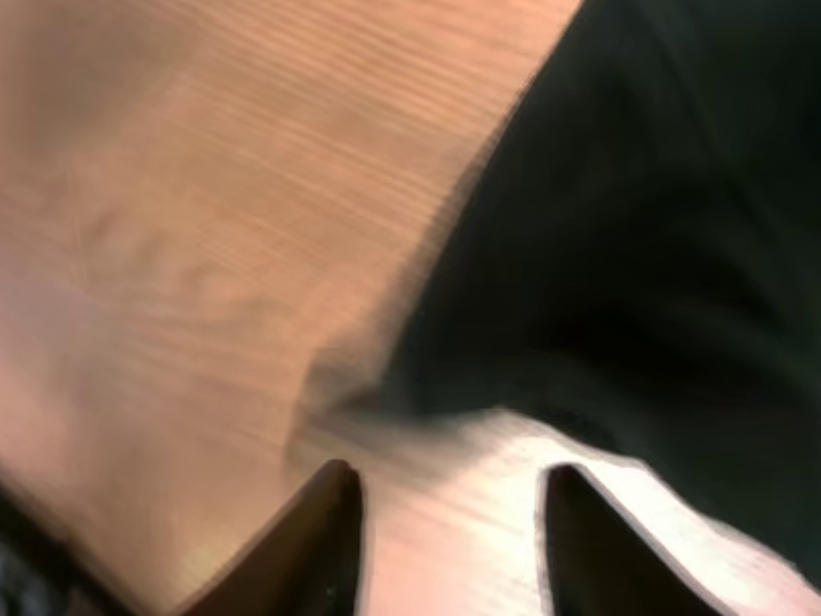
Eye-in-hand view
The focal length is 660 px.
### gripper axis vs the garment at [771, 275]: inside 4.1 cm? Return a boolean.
False

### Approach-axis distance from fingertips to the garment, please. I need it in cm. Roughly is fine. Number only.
9

